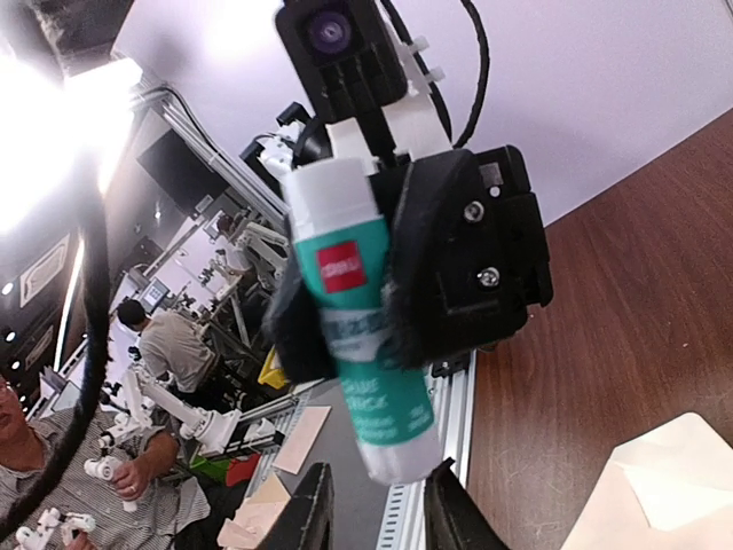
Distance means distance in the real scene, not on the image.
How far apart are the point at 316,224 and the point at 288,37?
0.089 metres

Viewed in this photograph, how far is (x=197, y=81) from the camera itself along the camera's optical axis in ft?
2.234

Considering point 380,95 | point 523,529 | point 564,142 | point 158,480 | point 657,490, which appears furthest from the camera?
point 158,480

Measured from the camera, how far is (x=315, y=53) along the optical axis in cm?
12.0

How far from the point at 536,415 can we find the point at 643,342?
6.05 inches

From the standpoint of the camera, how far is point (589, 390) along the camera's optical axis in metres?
0.382

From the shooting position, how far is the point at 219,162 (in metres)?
0.776

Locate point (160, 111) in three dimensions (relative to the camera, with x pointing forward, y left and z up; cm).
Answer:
(72.7, 47.0, 35.8)

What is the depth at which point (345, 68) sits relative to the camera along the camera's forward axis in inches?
4.82

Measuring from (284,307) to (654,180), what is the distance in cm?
66.6

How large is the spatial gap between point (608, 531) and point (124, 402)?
45.34 inches

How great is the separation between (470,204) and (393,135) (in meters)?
0.051

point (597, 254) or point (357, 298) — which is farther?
point (597, 254)

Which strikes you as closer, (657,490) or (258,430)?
(657,490)

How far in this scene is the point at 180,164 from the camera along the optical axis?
828 mm

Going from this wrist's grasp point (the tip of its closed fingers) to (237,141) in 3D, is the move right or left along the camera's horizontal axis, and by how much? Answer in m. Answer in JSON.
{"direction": "left", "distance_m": 0.282}

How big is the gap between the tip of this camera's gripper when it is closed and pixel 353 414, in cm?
2.7

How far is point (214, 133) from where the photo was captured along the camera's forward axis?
744 millimetres

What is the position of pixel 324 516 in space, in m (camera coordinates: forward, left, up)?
(0.079, 0.011, -0.057)

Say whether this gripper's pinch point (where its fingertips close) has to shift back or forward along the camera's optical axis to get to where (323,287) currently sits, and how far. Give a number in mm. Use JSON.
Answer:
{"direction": "back", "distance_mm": 17}

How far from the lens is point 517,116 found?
61.2 cm

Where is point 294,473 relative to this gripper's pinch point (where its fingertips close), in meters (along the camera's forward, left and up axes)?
(0.595, 0.154, -0.342)

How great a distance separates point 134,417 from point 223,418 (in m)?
0.271

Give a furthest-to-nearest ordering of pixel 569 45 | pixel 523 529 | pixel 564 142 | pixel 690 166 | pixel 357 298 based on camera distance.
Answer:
pixel 564 142 > pixel 569 45 > pixel 690 166 > pixel 523 529 > pixel 357 298

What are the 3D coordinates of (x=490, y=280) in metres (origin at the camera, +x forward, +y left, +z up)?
(0.118, -0.037, -0.002)

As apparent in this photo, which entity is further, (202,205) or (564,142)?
(202,205)

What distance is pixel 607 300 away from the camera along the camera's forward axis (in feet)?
1.472
